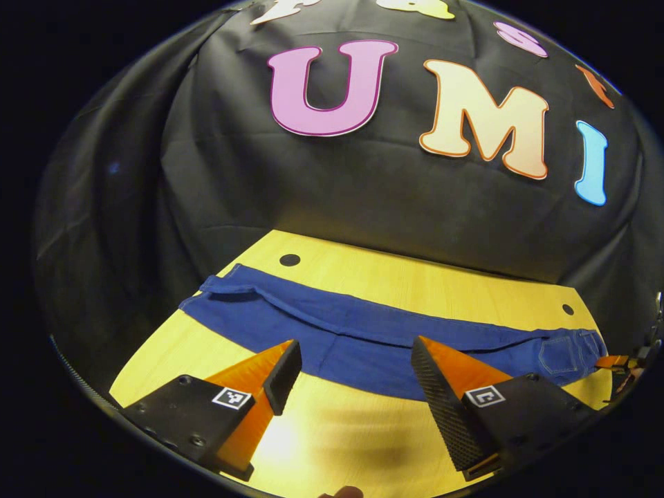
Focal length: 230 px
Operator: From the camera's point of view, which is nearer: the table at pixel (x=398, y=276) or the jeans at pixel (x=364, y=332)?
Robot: The jeans.
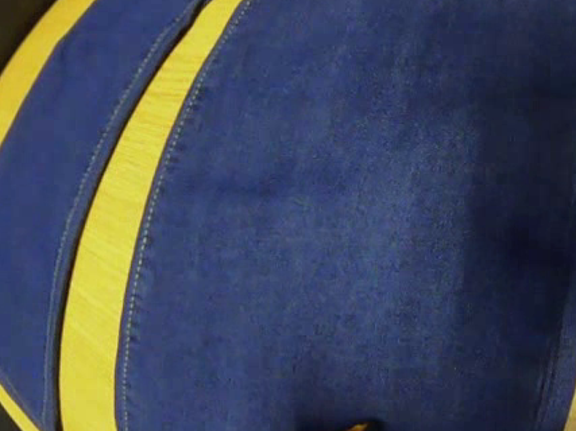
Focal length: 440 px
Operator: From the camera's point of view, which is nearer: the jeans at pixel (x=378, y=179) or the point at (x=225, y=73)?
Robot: The jeans at pixel (x=378, y=179).
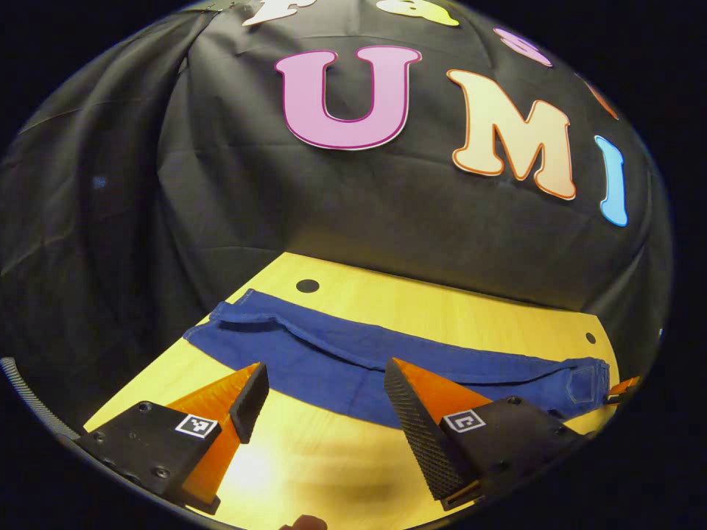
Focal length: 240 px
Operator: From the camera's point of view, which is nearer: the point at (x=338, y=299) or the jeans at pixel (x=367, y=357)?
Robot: The jeans at pixel (x=367, y=357).
